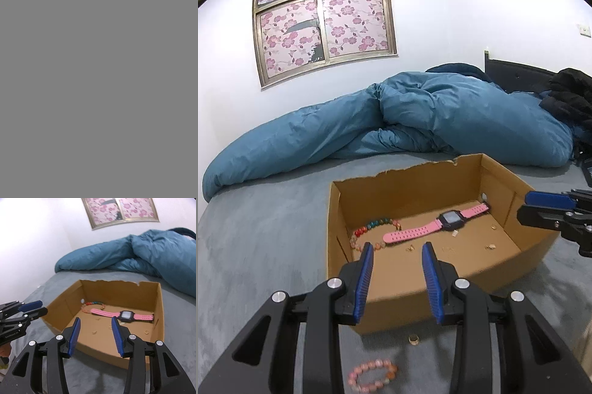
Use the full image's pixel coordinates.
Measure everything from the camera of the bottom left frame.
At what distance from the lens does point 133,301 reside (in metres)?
0.300

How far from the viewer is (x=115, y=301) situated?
1.120 ft

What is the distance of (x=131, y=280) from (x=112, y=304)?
0.232m

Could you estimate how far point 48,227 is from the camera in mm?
1291

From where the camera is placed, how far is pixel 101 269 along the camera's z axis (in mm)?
722

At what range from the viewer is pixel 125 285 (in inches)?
11.28

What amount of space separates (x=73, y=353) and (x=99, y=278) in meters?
0.479

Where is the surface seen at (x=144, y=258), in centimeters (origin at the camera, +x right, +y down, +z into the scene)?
(24.2, -19.9, 41.4)

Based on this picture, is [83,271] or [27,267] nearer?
[83,271]

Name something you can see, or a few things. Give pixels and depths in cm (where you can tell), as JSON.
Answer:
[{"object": "open cardboard box", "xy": [160, 303], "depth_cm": 17.6}, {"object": "pink watch", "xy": [125, 315], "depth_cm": 28.3}, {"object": "multicoloured bead bracelet", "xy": [92, 303]}, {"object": "rumpled blue duvet", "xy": [154, 255], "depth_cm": 32.1}]

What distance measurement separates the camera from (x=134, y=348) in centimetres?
6.1

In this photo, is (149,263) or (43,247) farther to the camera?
(43,247)

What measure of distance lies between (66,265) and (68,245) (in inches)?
54.91

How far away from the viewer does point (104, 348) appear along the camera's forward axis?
223 millimetres

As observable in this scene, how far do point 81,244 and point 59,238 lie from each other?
1.718 feet

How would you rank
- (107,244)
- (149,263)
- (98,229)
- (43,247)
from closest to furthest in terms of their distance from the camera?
(149,263)
(107,244)
(43,247)
(98,229)

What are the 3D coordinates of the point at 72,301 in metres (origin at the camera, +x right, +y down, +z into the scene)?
(-0.096, 0.022, 0.345)

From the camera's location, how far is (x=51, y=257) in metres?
1.493
